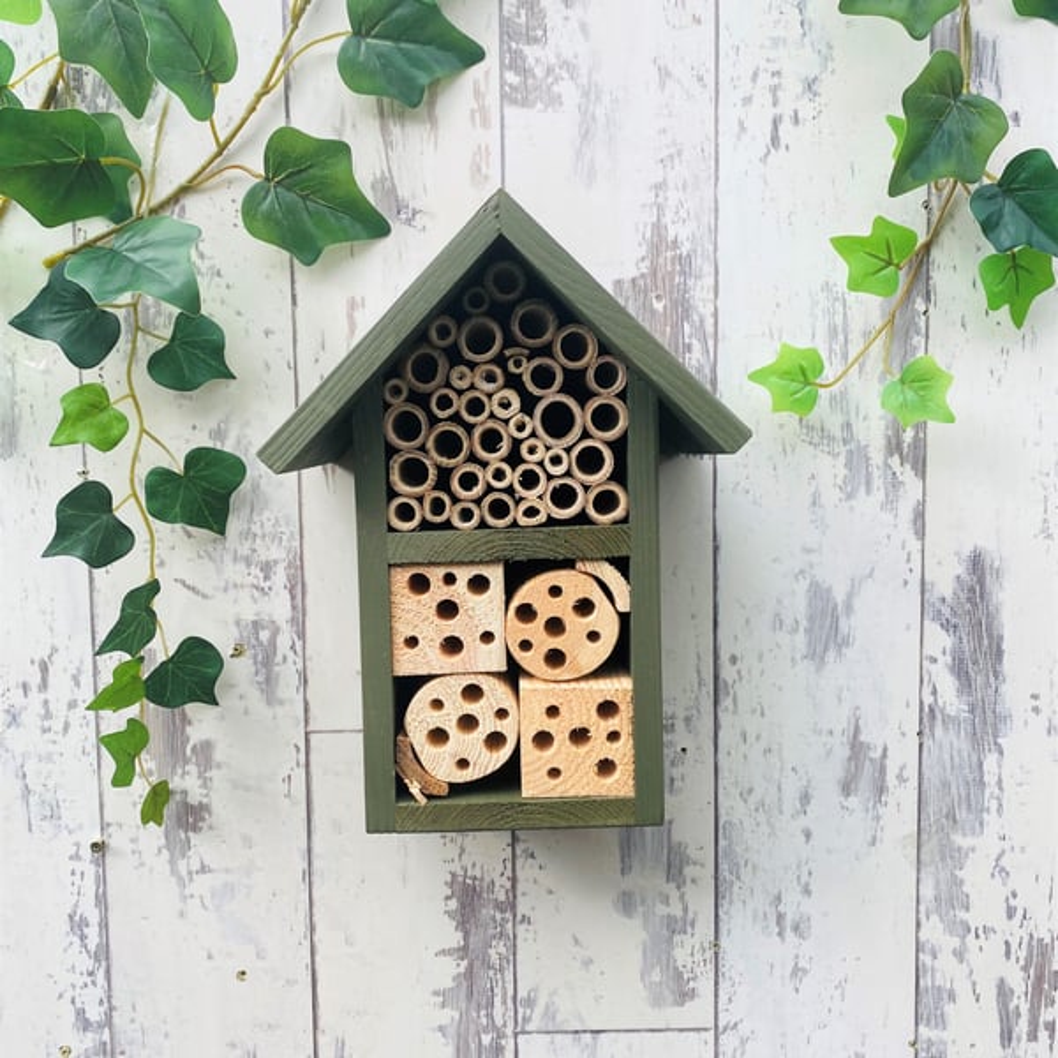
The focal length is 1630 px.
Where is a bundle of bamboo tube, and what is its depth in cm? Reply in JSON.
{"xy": [506, 415], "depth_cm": 64.7}
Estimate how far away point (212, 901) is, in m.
0.763
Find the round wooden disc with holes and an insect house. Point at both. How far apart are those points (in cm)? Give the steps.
Round wooden disc with holes: at (561, 625), depth ~ 65.6 cm
Insect house: at (510, 535), depth ~ 64.5 cm
Offset across the image ~ 4.2 cm
Depth offset = 65.6 - 64.5 = 1.1 cm
Straight-line distance = sqrt(offset across the image**2 + depth offset**2) = sqrt(4.2**2 + 1.1**2) = 4.3 cm
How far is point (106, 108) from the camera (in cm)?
74.1
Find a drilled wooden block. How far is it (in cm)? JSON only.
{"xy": [577, 737], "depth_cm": 66.0}
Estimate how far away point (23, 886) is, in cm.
76.3
